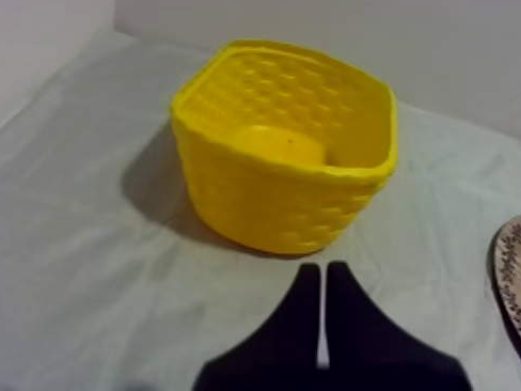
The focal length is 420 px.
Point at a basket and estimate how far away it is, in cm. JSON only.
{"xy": [284, 121], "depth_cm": 51.7}
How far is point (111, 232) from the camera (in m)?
0.34
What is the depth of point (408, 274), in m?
0.40
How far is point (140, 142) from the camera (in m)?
0.44
